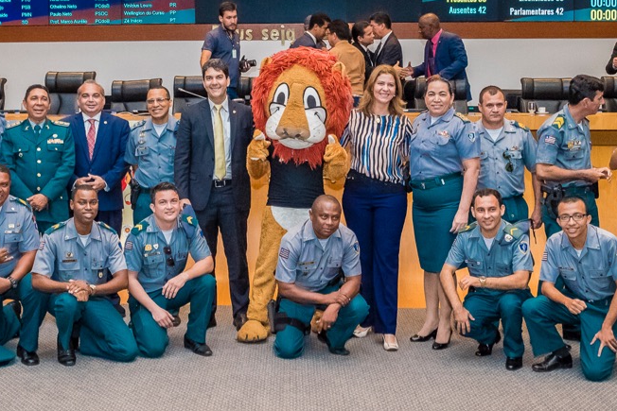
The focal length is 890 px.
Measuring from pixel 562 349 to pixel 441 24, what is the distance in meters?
6.18

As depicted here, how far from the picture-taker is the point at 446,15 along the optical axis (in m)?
10.0

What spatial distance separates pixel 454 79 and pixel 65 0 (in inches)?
197

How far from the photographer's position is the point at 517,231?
464 cm

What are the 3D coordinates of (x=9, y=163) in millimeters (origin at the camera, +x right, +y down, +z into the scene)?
(-1820, -252, 5346)

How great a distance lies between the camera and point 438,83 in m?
4.86

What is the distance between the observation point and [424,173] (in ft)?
16.1

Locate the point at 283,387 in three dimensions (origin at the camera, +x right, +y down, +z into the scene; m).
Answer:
(-0.12, 0.83, 4.12)

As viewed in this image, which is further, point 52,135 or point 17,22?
point 17,22

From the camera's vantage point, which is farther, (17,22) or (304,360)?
(17,22)

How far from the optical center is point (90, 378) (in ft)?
14.0

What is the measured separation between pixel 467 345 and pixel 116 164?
2.32 m

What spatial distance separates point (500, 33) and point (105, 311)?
22.5 ft

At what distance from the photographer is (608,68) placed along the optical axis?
9.15m

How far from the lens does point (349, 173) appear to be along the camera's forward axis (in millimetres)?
4971

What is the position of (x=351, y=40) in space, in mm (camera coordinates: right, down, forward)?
(340, -1311, 7053)

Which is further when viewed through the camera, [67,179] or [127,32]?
[127,32]

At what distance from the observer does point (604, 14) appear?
1013cm

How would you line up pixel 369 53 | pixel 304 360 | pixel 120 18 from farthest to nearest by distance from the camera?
pixel 120 18
pixel 369 53
pixel 304 360

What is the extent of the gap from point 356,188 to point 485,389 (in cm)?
132

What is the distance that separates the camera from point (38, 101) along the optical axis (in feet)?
17.3

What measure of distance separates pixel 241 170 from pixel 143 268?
79 centimetres

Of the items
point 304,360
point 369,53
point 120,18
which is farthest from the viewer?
point 120,18
